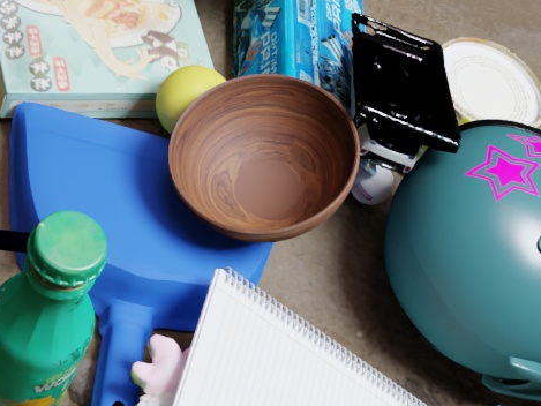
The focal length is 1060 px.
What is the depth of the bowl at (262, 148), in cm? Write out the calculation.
Endpoints: (167, 156), (359, 156)
Physical span ≈ 15.2 cm
Span in the image = 359 − 167 = 192 px
Depth = focal length × physical span ÷ span in the image = 1060 × 15.2 ÷ 192 = 83.9 cm
